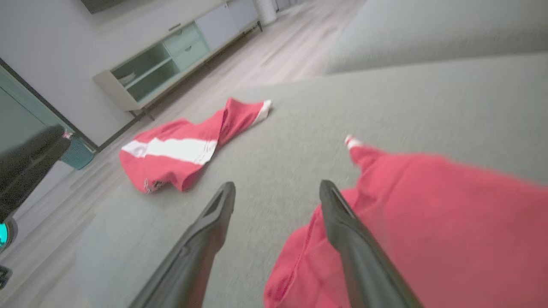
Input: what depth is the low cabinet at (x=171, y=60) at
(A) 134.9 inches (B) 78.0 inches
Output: (B) 78.0 inches
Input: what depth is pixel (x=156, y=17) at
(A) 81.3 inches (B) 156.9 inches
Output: (A) 81.3 inches
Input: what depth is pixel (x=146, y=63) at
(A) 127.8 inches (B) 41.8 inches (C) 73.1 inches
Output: (C) 73.1 inches
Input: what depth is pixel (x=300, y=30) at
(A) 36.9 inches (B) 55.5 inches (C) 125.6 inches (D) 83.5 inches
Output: (D) 83.5 inches
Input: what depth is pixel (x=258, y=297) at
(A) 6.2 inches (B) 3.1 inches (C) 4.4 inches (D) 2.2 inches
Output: (A) 6.2 inches
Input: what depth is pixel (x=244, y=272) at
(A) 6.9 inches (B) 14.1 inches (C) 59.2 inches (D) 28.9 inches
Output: (A) 6.9 inches
